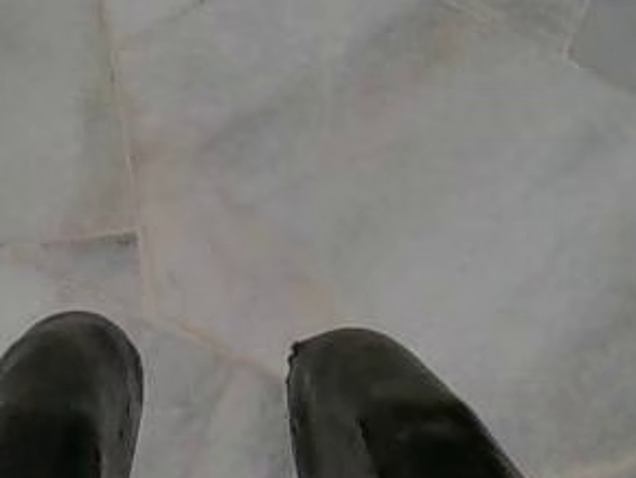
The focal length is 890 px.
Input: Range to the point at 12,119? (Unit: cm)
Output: About 65.4 cm.
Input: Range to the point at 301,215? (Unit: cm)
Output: About 69.0 cm.
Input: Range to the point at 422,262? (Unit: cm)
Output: About 70.5 cm.
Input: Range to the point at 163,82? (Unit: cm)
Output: About 68.2 cm.
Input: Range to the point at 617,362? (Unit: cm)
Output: About 72.7 cm.
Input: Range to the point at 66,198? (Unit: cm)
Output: About 65.5 cm.
